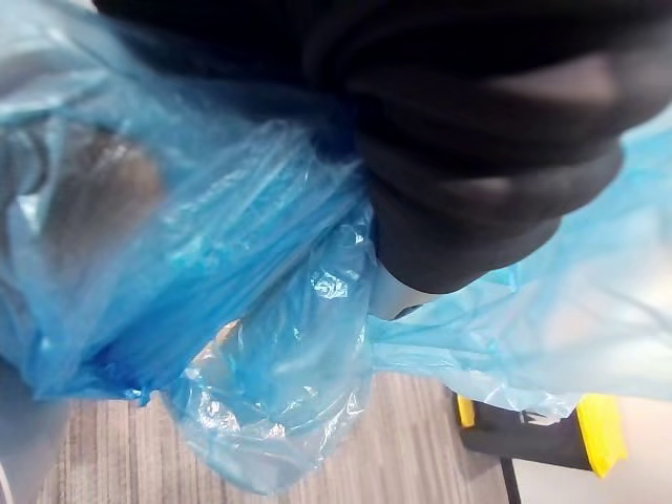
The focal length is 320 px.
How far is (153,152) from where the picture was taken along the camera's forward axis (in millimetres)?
72

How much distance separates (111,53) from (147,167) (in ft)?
0.083

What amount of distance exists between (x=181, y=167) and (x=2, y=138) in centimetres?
3.5

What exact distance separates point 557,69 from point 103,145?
0.084m

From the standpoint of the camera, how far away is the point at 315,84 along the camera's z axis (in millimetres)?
65

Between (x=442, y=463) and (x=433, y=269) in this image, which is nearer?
(x=433, y=269)

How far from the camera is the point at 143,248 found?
7.2 cm

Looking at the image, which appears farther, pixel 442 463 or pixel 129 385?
pixel 442 463

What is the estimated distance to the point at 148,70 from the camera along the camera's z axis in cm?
7.0

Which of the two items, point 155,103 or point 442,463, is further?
point 442,463

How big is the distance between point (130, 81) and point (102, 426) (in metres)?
0.657

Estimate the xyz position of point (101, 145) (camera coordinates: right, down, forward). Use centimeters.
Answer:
(-5.3, -2.5, 6.9)

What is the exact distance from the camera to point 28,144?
6.6cm

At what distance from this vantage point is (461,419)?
1.142 meters

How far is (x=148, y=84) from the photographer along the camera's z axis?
70 millimetres

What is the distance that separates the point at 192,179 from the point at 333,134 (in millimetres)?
34

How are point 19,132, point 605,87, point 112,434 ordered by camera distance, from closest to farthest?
1. point 605,87
2. point 19,132
3. point 112,434

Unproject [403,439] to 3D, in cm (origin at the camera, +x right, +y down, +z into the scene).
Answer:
(17.8, 53.6, 95.6)

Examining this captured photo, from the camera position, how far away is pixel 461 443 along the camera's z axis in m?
1.136

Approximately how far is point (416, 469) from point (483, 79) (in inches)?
45.12

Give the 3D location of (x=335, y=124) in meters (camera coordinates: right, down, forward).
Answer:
(-0.002, -0.031, 0.073)

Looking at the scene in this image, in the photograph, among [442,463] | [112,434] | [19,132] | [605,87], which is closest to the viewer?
[605,87]

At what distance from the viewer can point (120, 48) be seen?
6.9 cm
